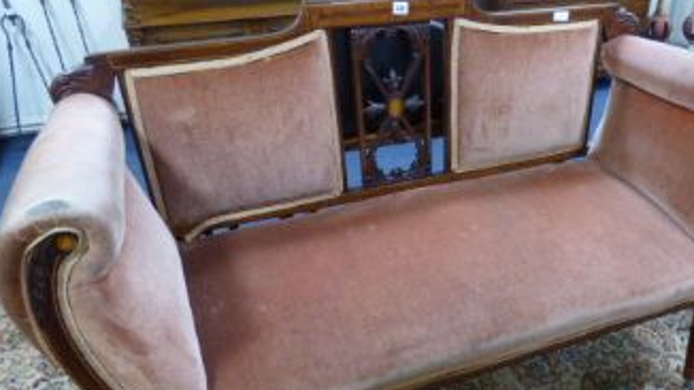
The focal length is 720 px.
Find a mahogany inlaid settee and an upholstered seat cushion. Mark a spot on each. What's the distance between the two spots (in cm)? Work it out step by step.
Mahogany inlaid settee: pixel (377, 254), depth ≈ 137.0 cm
Upholstered seat cushion: pixel (422, 288), depth ≈ 129.3 cm
Offset across the image ≈ 10.6 cm
Depth offset = 137.0 − 129.3 = 7.7 cm
Total distance = √(offset across the image² + depth offset²) = √(10.6² + 7.7²) = 13.1 cm
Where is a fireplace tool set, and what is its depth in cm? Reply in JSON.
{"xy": [28, 37], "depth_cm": 265.2}
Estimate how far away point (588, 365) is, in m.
1.672
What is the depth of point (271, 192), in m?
1.452
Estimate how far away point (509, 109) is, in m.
1.585
